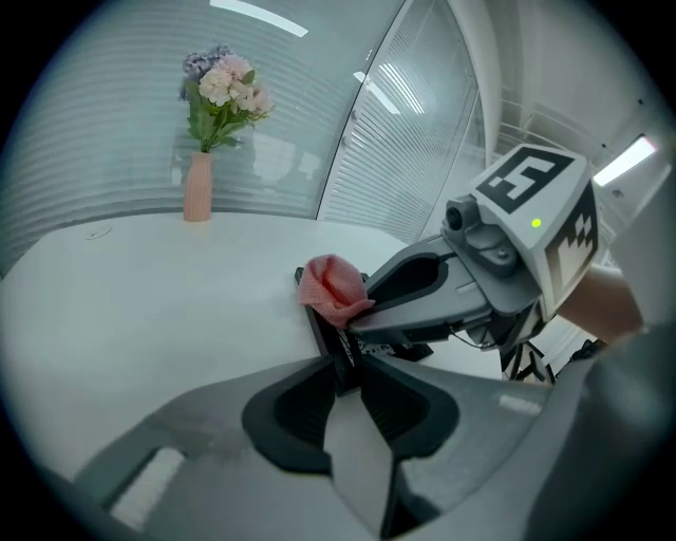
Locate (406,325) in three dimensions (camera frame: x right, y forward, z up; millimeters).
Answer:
(42, 93, -34)

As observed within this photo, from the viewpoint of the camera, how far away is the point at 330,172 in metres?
0.466

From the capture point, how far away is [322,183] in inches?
19.02

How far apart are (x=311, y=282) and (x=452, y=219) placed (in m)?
0.113

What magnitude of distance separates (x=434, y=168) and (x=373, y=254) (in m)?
0.958

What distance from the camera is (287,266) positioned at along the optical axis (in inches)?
8.75

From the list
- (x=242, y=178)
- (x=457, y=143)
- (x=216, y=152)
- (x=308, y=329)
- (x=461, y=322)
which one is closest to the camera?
(x=461, y=322)

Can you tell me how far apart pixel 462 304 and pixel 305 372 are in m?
0.095

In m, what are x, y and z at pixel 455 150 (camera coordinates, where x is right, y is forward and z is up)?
(0.930, 0.923, 0.976)

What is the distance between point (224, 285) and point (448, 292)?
0.199m

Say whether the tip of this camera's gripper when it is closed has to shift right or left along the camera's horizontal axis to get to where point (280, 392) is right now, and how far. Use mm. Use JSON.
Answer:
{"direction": "left", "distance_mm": 33}

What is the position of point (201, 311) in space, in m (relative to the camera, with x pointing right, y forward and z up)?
(-0.121, 0.112, -0.034)

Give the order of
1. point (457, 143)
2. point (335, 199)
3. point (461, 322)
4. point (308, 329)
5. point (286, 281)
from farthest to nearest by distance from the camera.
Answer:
1. point (457, 143)
2. point (335, 199)
3. point (286, 281)
4. point (308, 329)
5. point (461, 322)

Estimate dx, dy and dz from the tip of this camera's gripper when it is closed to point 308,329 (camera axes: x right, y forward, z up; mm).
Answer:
(-37, 34, 0)

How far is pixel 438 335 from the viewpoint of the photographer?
3.55 inches

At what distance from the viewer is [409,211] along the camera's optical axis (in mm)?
945

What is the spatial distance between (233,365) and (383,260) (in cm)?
36.7

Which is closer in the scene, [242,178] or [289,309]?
[289,309]

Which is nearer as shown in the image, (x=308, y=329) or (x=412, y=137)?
(x=308, y=329)

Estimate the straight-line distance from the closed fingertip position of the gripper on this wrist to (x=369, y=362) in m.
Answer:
0.020

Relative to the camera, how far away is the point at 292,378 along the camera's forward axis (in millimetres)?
70

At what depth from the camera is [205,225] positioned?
24.0cm

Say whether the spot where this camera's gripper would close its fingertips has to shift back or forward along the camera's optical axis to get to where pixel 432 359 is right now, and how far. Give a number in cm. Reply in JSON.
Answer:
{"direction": "forward", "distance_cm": 4.7}

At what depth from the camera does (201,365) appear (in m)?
0.079

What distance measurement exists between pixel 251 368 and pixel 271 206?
441 millimetres

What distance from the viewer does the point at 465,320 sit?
0.081m

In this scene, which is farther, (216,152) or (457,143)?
(457,143)
